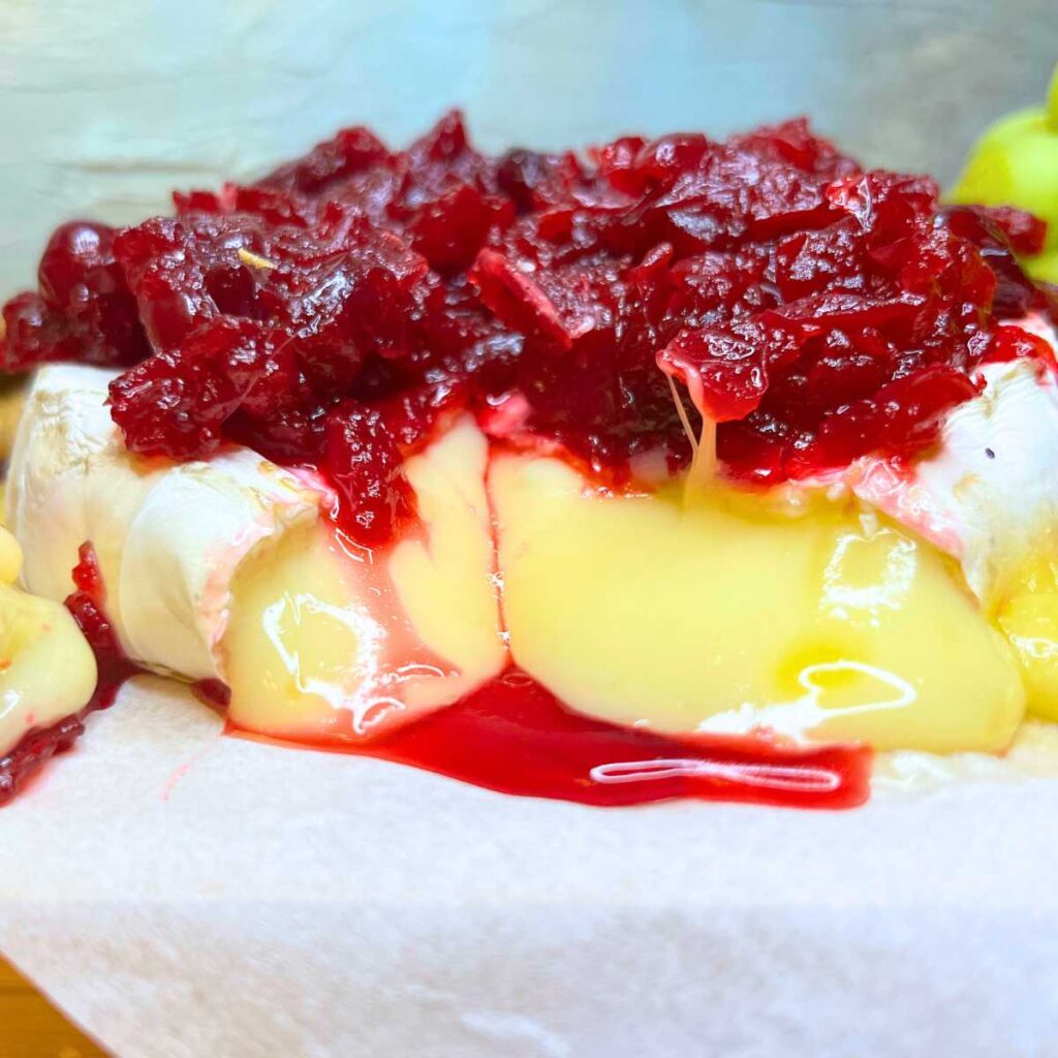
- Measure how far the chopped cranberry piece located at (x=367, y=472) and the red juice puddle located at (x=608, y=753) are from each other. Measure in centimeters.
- About 4 centimeters.
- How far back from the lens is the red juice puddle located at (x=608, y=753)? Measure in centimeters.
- About 15 centimeters.
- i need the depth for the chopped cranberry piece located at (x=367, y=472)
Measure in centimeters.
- About 16 centimeters.
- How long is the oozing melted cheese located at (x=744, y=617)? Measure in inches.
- About 2 inches.
